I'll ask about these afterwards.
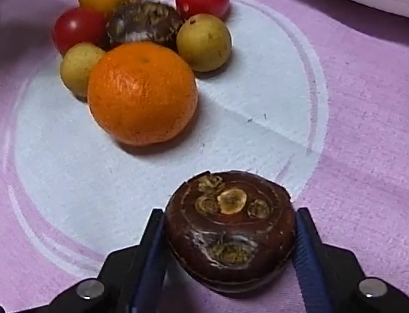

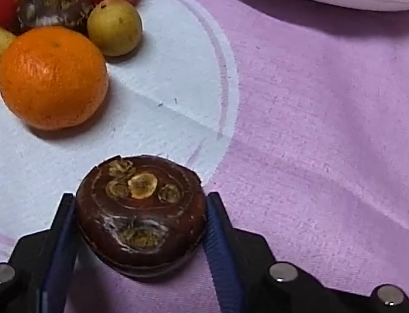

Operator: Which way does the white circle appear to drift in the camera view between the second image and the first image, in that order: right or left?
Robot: right
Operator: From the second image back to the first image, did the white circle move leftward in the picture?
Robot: no
